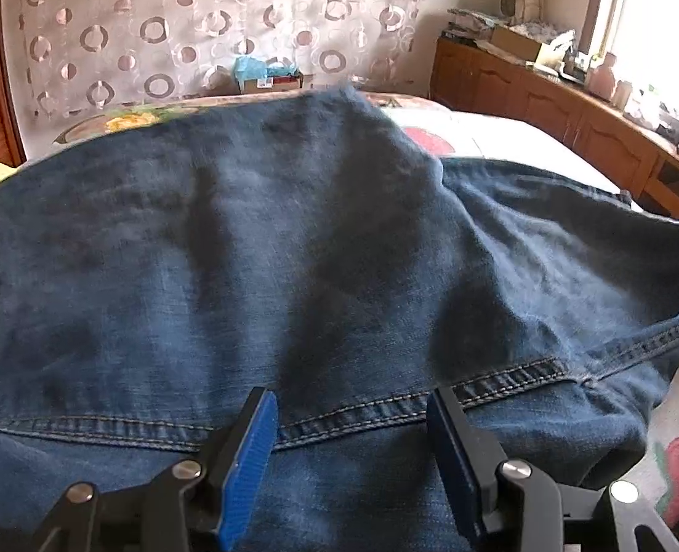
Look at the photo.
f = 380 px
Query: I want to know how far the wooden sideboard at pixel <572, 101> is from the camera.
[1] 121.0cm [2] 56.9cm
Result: [1] 121.0cm
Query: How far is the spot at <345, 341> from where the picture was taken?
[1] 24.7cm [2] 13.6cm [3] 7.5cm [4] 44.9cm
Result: [2] 13.6cm
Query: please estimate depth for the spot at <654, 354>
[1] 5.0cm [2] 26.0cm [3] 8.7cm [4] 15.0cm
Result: [4] 15.0cm
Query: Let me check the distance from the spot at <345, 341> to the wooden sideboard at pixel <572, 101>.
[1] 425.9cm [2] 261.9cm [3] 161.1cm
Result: [3] 161.1cm
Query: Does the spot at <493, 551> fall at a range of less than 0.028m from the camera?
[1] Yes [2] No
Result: [2] No
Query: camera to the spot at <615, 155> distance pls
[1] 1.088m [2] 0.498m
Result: [1] 1.088m
